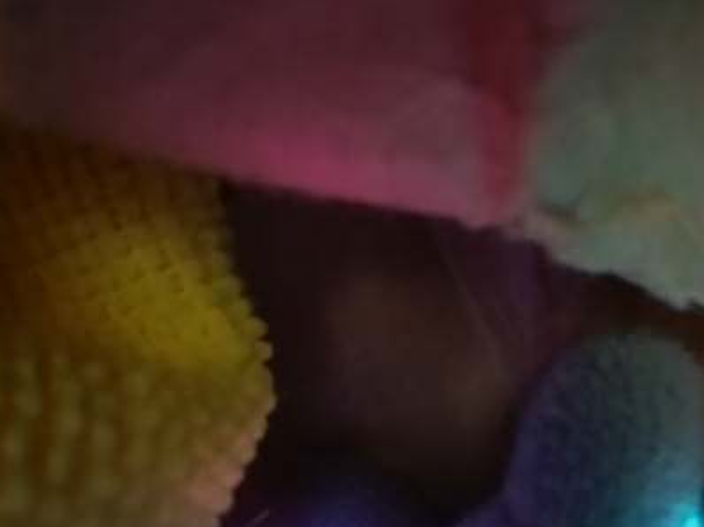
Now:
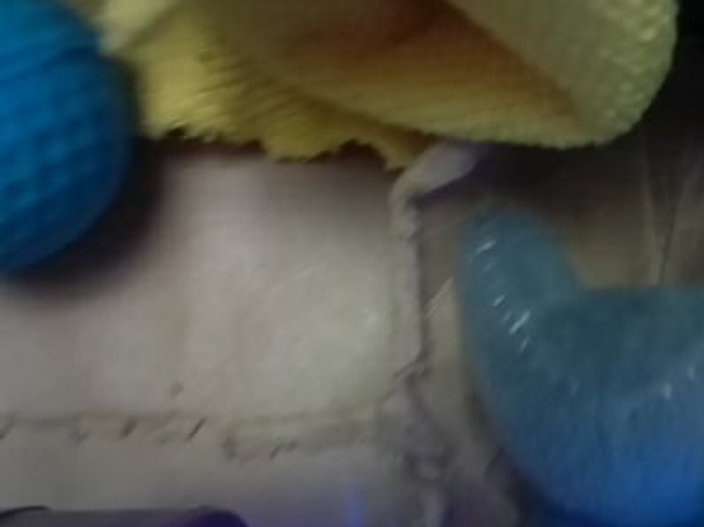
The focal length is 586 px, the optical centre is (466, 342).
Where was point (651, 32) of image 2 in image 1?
moved
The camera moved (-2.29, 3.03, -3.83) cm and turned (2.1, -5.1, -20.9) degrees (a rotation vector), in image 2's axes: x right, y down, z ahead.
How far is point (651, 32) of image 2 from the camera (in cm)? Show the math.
Same point in image 1: it moved, so can't triangulate
Depth by eye: about 6.2 cm
